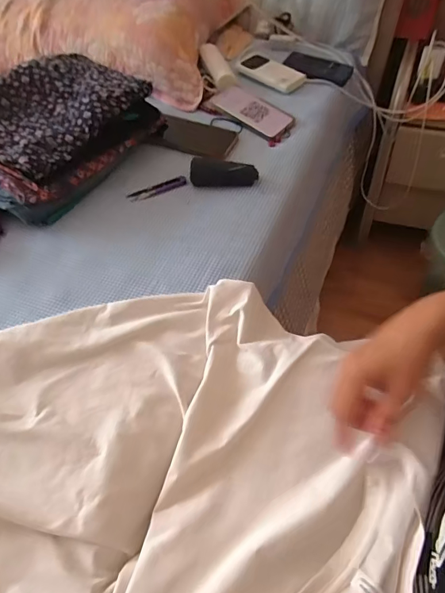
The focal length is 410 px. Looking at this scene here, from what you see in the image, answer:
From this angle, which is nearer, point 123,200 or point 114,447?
point 114,447

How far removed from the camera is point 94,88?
0.693 m

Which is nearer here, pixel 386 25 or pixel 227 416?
pixel 227 416

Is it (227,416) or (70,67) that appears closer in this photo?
(227,416)

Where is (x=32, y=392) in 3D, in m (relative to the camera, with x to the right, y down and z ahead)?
(-0.217, 0.113, 0.473)

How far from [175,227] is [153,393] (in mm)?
275

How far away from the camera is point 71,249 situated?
0.616 metres

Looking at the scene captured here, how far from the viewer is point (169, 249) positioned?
615 millimetres

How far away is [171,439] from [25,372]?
0.192m

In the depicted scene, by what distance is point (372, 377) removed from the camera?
0.364 m

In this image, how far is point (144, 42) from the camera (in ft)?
2.698

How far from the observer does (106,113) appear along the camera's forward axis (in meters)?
0.674

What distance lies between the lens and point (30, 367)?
0.489m

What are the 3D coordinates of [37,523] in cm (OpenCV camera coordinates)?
(-17.2, 21.4, 38.0)

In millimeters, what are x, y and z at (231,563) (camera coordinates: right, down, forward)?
(9, 239, 355)

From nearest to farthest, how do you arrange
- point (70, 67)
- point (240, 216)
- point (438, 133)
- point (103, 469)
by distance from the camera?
1. point (103, 469)
2. point (240, 216)
3. point (70, 67)
4. point (438, 133)

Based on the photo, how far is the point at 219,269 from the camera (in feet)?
1.954

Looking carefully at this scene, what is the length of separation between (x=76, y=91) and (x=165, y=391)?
0.528 metres

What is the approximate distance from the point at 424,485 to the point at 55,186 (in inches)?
24.21

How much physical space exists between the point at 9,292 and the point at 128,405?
0.268 metres

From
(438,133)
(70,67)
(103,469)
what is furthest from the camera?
(438,133)

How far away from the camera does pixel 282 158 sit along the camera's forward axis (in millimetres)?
747

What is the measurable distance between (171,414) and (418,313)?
27.7 centimetres
